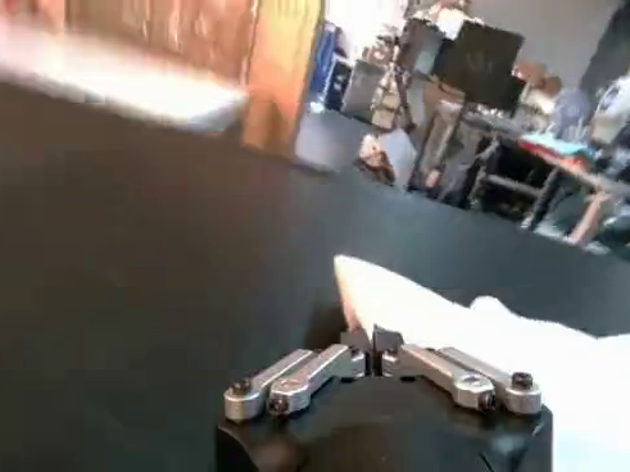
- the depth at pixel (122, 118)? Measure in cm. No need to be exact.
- 58cm
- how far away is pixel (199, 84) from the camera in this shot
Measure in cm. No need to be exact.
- 97cm
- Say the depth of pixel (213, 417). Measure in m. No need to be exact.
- 0.20m
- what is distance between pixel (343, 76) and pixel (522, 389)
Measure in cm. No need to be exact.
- 698cm
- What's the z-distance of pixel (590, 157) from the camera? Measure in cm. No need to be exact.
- 181cm
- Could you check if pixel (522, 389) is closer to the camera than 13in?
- yes
